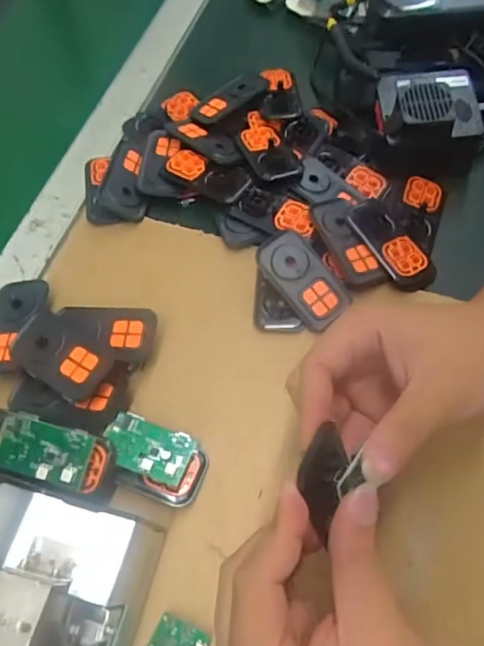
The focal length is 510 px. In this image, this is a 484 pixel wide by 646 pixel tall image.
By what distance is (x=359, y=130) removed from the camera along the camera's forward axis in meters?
0.44

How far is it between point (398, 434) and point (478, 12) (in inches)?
16.33

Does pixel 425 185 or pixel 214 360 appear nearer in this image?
pixel 214 360

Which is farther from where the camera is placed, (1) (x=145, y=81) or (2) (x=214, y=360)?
(1) (x=145, y=81)

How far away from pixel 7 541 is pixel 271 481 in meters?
0.15

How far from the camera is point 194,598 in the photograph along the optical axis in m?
0.30

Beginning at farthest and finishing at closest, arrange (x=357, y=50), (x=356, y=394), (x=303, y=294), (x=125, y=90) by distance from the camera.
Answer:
1. (x=125, y=90)
2. (x=357, y=50)
3. (x=303, y=294)
4. (x=356, y=394)

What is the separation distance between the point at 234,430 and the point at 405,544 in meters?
0.13

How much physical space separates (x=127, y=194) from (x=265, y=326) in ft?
0.52

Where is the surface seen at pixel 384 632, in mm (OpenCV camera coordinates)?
(56, 122, 199)

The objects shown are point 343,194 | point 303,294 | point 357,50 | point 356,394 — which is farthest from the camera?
point 357,50

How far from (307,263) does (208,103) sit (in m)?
0.19

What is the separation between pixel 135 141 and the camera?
1.487 ft

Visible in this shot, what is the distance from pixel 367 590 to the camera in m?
0.21

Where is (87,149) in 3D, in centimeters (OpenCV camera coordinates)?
(-13.4, -15.3, 46.3)

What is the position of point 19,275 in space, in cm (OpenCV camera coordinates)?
(-17.3, -3.7, 41.5)

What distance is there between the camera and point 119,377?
0.35 meters

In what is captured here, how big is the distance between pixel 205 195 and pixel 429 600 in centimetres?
32.2

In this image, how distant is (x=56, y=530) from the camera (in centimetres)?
25.3

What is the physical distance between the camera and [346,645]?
0.20m

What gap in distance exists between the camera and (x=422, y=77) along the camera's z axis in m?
0.41

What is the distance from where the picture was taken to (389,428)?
0.755 feet

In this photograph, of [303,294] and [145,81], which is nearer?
[303,294]
